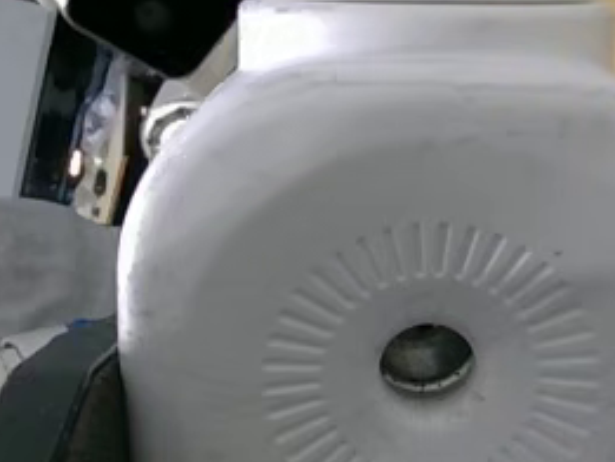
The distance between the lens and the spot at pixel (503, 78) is 7.6cm.
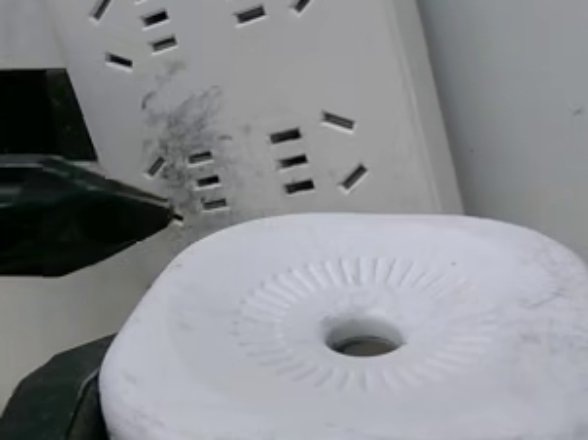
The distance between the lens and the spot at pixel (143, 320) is 8.8cm.
